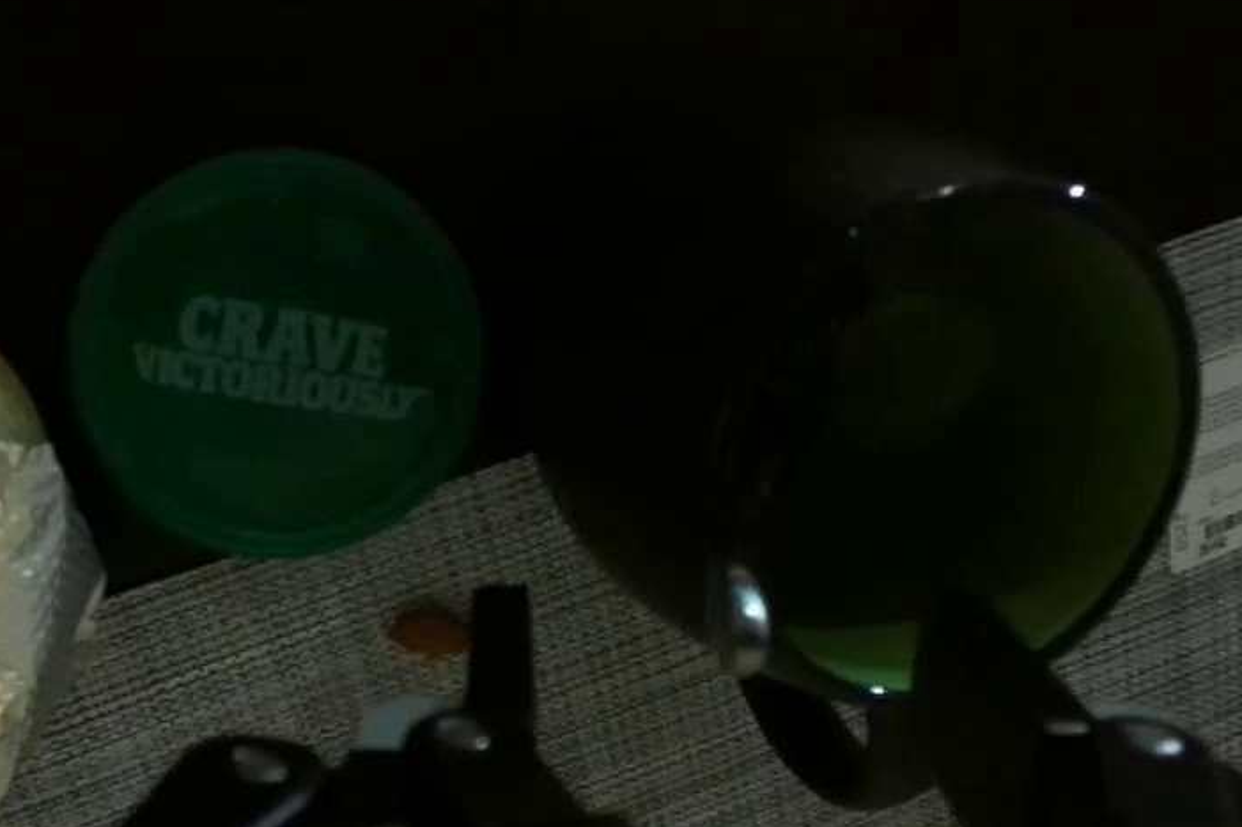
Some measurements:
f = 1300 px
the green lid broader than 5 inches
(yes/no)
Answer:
No
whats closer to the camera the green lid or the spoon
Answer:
spoon
